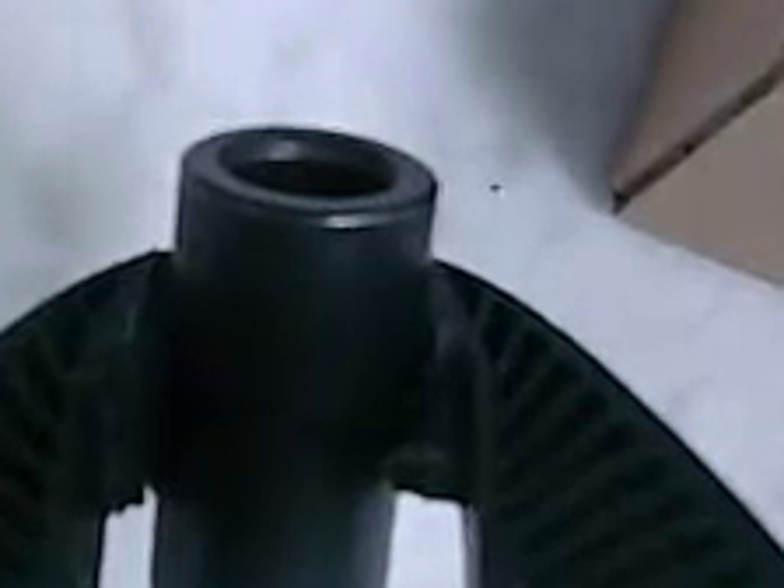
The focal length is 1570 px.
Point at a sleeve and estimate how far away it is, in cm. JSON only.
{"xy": [288, 386], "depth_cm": 11.8}
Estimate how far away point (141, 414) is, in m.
0.120
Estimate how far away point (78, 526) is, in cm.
10.4
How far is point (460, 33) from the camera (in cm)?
19.6
